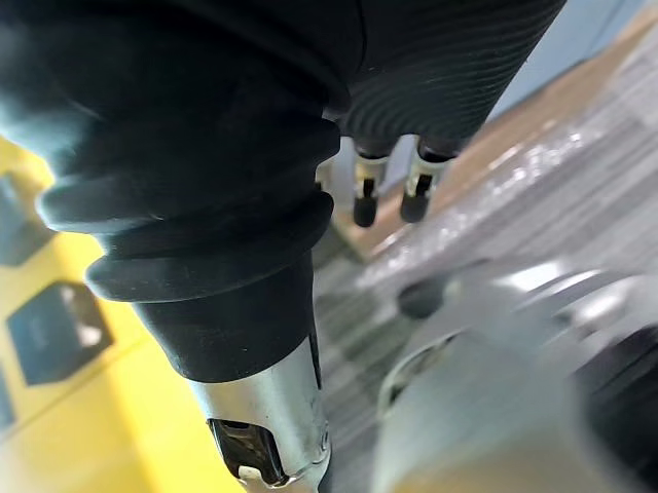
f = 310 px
(1) The spot at pixel (x=293, y=390) closer than 13 cm to the lens?
Solution: yes
(2) Seen from the camera, which is farther off, the spot at pixel (x=303, y=266) or the spot at pixel (x=523, y=195)?
Solution: the spot at pixel (x=523, y=195)
(3) The spot at pixel (x=560, y=206) — depth?
Solution: ~55.3 cm
(4) Taking 100 cm as the threshold, is the spot at pixel (x=614, y=100) beyond it from the camera?
Solution: no
(5) How far is the spot at pixel (x=535, y=126) from where the picture was taken?
Solution: ~54.9 cm
(6) Please estimate how far the spot at pixel (x=560, y=206) lies from the spot at pixel (x=303, y=266).
Solution: ~64.7 cm
(7) Tell me the distance from the viewpoint to the spot at pixel (x=478, y=85).
Solution: ~8.3 cm
